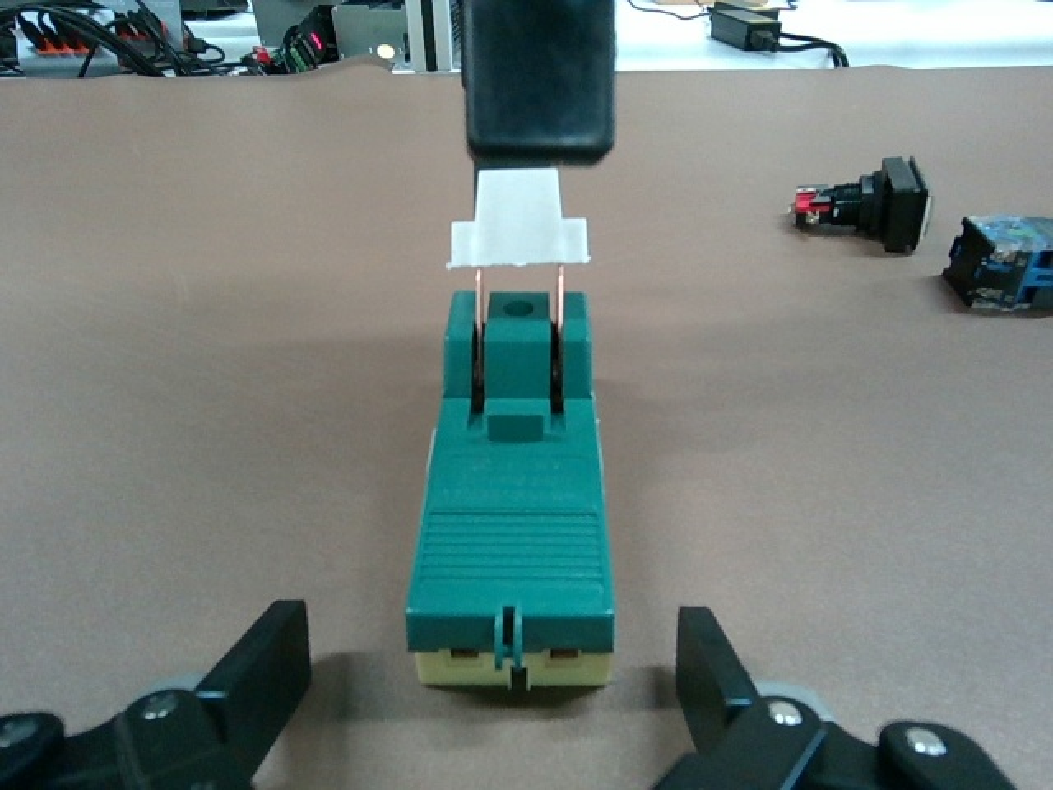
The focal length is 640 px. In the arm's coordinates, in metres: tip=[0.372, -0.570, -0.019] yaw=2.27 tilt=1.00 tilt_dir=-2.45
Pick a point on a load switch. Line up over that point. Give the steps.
Load switch: pixel (512, 527)
Spot straight below the gripper: (491, 643)
Offset right in the image ≈ 0.006 m
Offset up in the image ≈ 0.004 m
Image right, in the arm's axes = (cos(yaw), sin(yaw)) = (cos(2.27), sin(2.27)) = (-0.644, 0.765)
Image up, in the arm's axes = (-sin(yaw), cos(yaw)) = (-0.765, -0.644)
Move = offset right * image right + offset up * image up = 0.006 * (-0.644, 0.765) + 0.004 * (-0.765, -0.644) = (-0.007, 0.002) m
Target = tip + move = (0.372, -0.570) + (-0.007, 0.002) = (0.365, -0.568) m
Distance to move = sqrt((-0.007)^2 + 0.002^2) = 0.007 m
Already lined up (within 0.02 m)? 0.007 < 0.02, so yes
